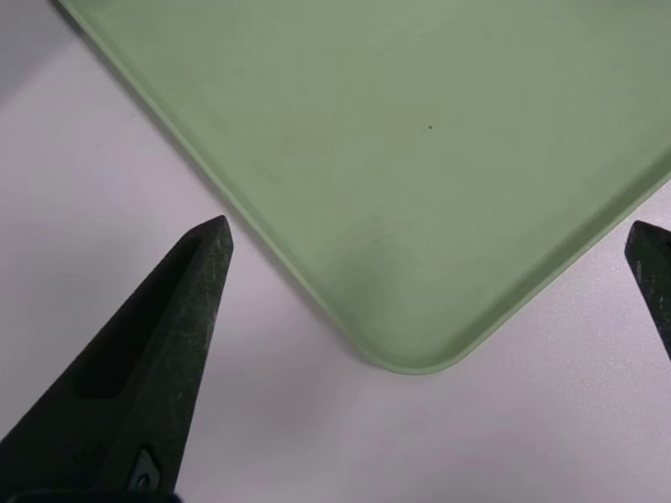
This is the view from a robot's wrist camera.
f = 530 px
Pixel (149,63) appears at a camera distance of ten inches.
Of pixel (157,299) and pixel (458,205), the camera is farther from pixel (458,205).
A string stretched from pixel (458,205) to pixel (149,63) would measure six inches.
